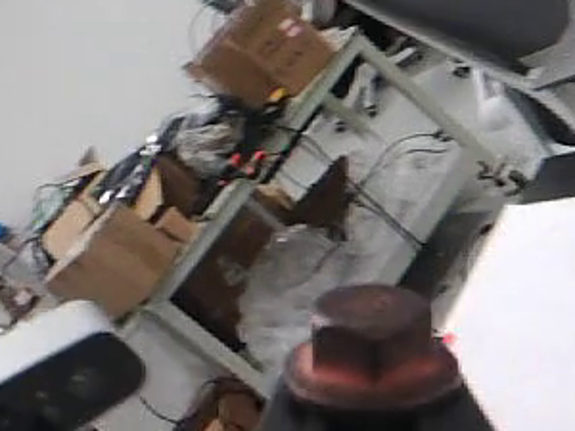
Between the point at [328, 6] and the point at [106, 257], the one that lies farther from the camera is the point at [328, 6].
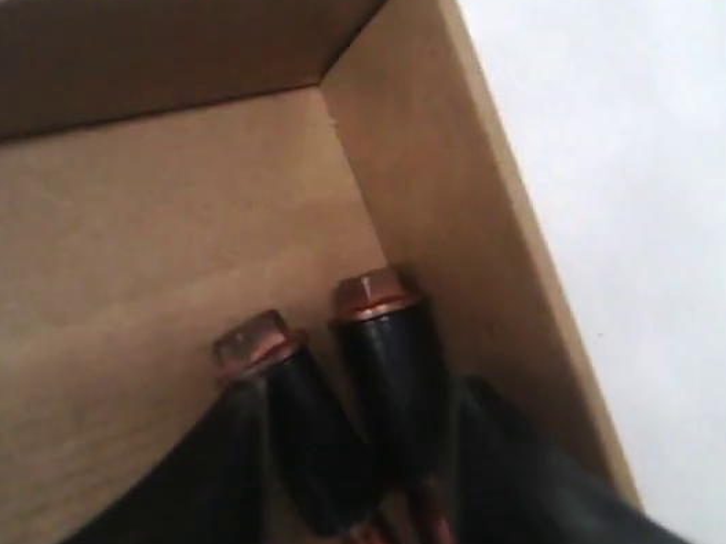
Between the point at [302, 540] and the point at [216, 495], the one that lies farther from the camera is the point at [302, 540].
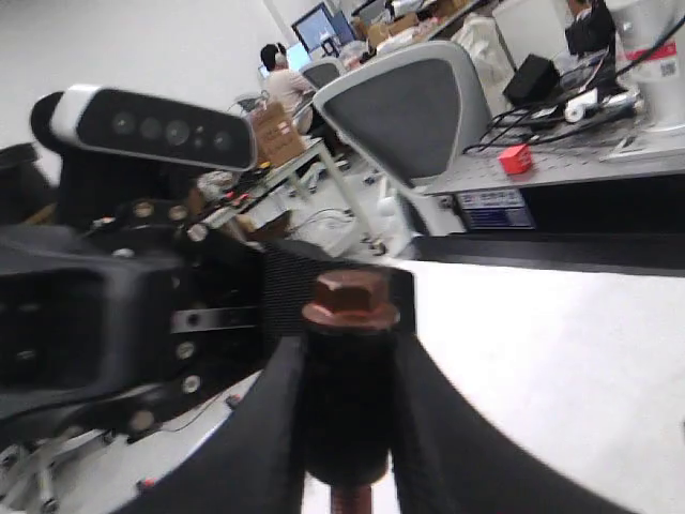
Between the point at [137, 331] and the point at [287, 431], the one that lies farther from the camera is the point at [137, 331].
